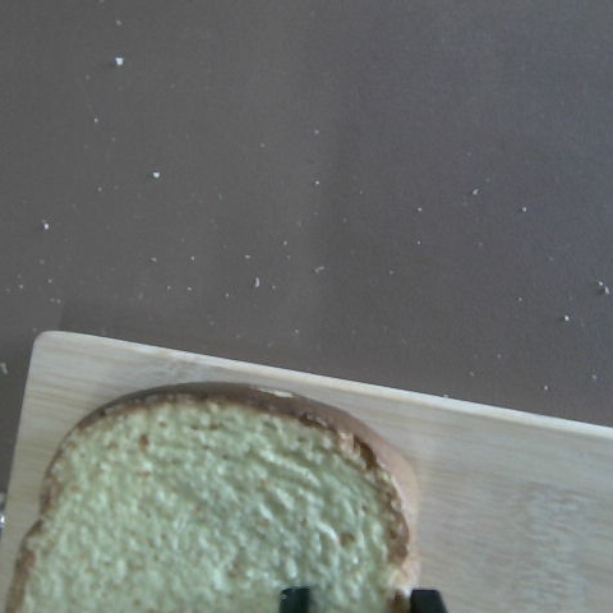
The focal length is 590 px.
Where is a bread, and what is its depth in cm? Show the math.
Location: (197, 497)
Endpoints: (42, 498), (415, 498)
Apparent size = 415 - 42 = 373 px
Real size ≈ 10.2 cm
Distance = focal length * real size / apparent size = 590 * 10.2 / 373 = 16.1 cm
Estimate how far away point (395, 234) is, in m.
0.188
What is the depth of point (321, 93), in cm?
19.4
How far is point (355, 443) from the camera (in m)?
0.152
